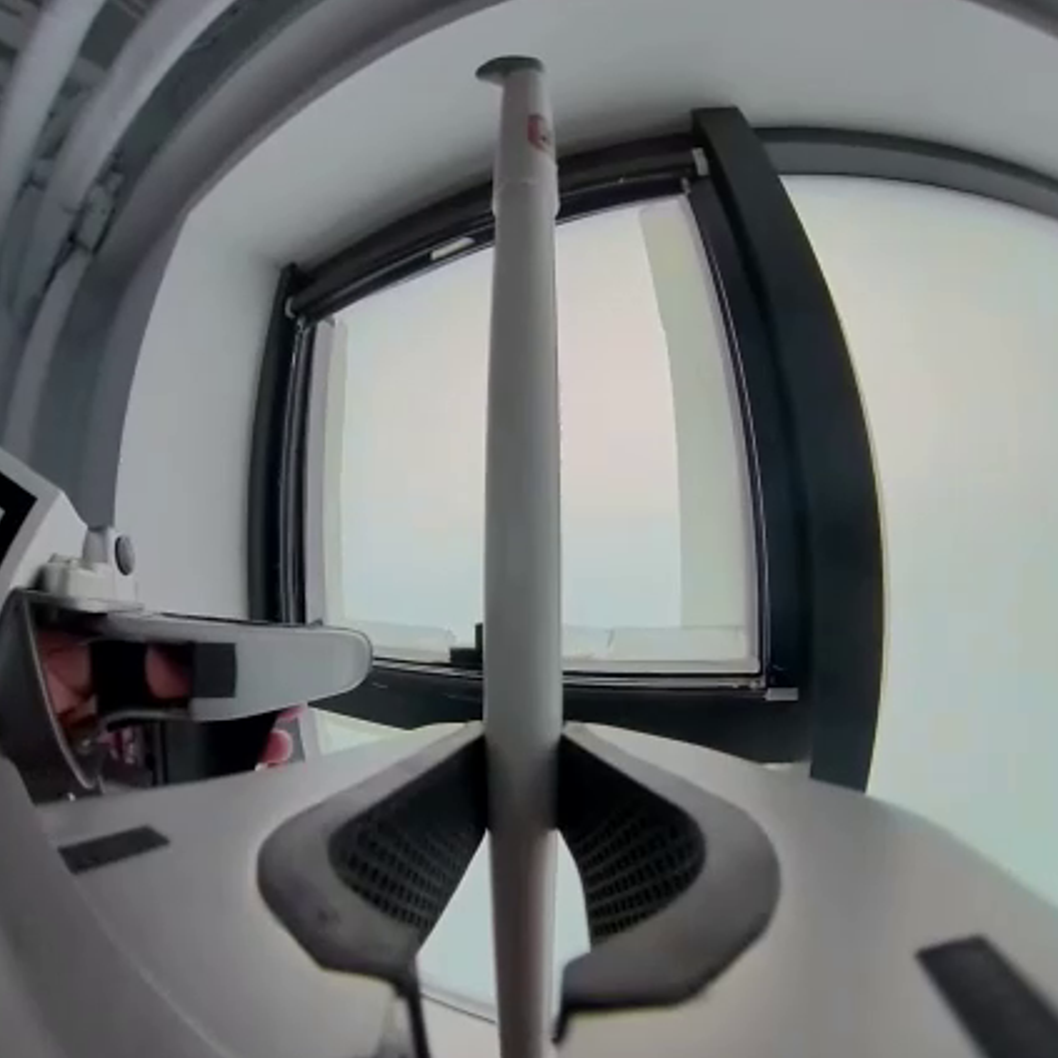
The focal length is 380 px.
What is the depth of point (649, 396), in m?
0.502
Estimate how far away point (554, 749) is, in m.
0.092
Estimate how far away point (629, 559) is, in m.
0.511
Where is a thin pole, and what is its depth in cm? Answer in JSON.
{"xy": [523, 416], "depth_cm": 9.6}
